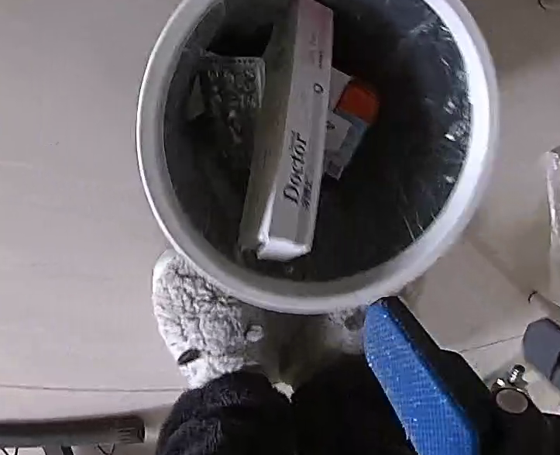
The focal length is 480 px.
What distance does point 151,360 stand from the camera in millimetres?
641

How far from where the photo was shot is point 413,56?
0.351 metres

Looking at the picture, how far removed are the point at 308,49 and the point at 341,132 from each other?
0.272 feet

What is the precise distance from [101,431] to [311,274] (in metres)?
0.498

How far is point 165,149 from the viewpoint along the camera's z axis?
28.1cm

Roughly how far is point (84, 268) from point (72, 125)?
0.613 ft

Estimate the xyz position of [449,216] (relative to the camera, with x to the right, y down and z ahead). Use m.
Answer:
(0.126, -0.005, 0.335)

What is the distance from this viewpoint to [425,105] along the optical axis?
0.366 m

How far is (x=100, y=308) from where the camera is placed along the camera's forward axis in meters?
0.596

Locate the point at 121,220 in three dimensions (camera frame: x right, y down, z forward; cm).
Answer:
(-19.3, -0.7, 55.6)

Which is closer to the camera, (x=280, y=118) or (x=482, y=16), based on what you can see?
(x=280, y=118)

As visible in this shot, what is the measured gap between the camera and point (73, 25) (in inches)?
18.07

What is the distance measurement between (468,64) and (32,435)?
75.6 cm

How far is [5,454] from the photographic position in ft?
2.157

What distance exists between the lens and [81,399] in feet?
2.131

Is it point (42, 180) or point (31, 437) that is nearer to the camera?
point (42, 180)
